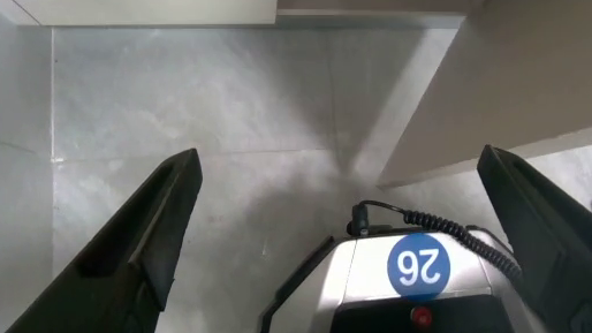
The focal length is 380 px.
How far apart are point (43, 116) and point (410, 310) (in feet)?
2.399

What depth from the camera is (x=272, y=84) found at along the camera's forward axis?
31.79 inches

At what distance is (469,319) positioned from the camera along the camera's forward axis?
53.9 cm

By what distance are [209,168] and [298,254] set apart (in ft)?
0.826

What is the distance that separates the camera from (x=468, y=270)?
55.0 centimetres

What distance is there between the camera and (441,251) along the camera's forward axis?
1.788 feet

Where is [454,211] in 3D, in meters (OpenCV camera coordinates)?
(0.355, 0.101, 0.826)

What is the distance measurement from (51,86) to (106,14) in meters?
0.233

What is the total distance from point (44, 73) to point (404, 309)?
2.502ft

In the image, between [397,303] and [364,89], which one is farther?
[364,89]

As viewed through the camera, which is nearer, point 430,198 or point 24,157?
point 24,157

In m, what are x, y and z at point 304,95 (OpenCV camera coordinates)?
(0.018, -0.153, 0.815)

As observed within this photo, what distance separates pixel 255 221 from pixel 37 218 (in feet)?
1.272

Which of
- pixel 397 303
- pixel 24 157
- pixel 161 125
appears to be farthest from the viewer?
pixel 161 125

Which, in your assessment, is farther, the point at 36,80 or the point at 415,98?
the point at 415,98

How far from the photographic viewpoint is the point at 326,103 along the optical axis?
820 mm

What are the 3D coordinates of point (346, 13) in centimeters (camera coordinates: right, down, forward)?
(9.6, -29.3, 72.3)

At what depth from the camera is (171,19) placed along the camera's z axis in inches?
25.34

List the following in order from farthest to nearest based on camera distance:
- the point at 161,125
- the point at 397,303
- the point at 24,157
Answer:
the point at 161,125 > the point at 24,157 > the point at 397,303

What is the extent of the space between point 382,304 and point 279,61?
0.533m

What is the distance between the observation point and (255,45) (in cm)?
80.8

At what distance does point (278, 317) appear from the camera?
1.678 ft

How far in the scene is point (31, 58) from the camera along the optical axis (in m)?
0.696
